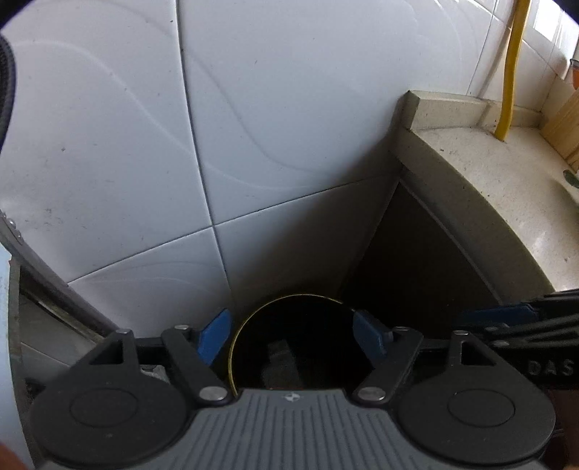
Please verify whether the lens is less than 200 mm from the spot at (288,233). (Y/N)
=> N
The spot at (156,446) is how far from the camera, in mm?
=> 39
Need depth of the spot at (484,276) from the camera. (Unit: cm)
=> 23.0
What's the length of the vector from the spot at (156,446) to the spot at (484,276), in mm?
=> 303
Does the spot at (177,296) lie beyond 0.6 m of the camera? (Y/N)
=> N
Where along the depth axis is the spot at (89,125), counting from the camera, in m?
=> 0.120
